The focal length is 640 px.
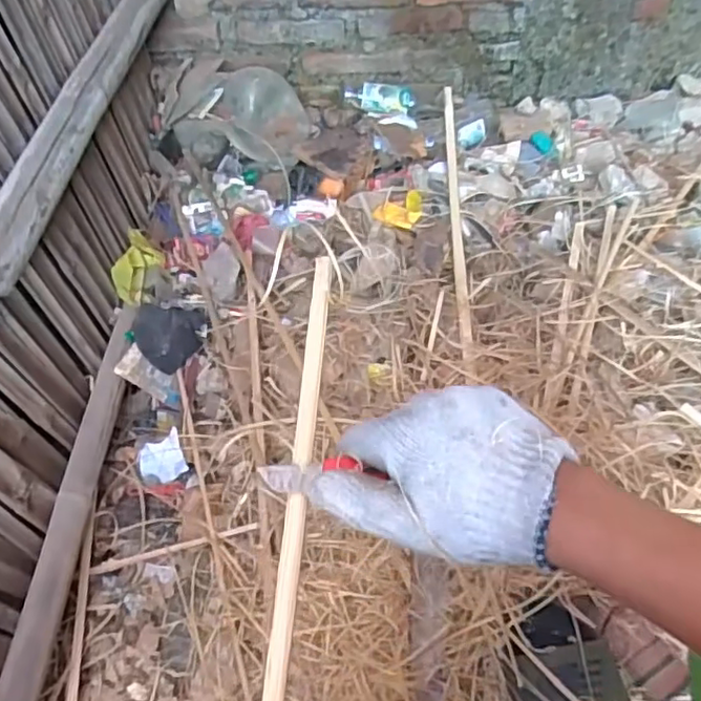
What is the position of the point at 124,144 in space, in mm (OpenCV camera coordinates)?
(-389, -355, 1099)

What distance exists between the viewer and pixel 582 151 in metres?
1.217

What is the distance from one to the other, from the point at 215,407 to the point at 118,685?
39.1 centimetres

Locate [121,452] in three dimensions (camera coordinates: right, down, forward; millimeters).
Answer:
(-341, 152, 949)

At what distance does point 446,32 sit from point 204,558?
3.398 ft

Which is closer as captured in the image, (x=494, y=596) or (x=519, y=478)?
(x=519, y=478)

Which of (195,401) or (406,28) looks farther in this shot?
(406,28)

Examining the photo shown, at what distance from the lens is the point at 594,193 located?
1139mm

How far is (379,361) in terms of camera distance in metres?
0.966

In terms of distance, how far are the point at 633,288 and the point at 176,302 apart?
72.3 centimetres

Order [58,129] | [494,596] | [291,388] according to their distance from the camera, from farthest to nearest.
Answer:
[291,388]
[58,129]
[494,596]

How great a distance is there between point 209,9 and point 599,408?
1.039 m

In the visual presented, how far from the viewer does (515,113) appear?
1.276 m

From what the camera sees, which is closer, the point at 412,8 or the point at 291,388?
the point at 291,388

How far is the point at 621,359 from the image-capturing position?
94.1cm

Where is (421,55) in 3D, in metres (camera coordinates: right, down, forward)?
(0.140, -0.584, 1.262)

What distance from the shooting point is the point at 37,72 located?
2.818ft

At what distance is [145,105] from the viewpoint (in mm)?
1192

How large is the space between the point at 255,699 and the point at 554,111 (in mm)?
1167

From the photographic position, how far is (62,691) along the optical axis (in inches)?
29.91

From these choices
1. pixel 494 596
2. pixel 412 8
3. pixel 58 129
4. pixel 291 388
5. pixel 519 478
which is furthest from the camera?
pixel 412 8

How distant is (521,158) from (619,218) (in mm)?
245

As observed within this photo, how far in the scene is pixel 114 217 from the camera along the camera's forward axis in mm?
1062
